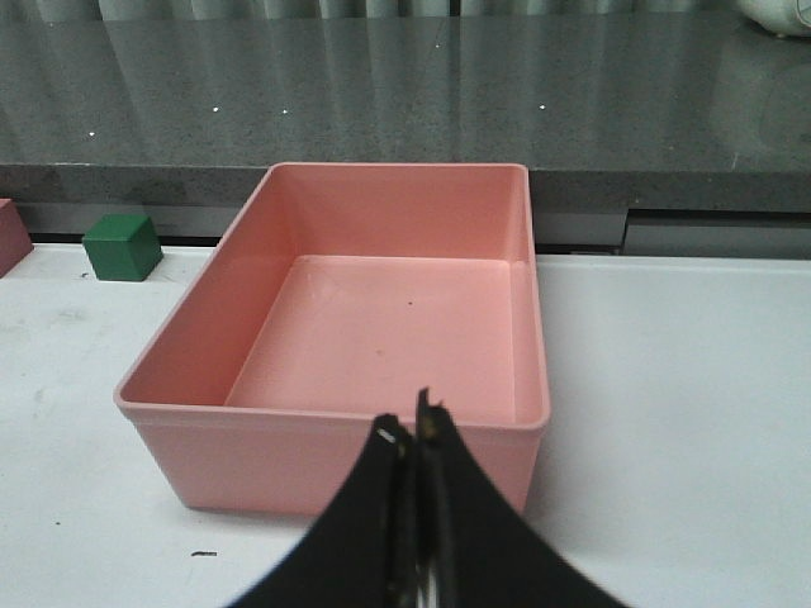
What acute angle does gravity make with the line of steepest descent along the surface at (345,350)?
89°.

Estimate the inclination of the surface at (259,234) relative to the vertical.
3°.

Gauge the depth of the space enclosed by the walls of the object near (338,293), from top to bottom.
10.1 cm.

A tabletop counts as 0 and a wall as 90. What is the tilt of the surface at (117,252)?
88°.

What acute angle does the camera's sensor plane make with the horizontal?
52°.

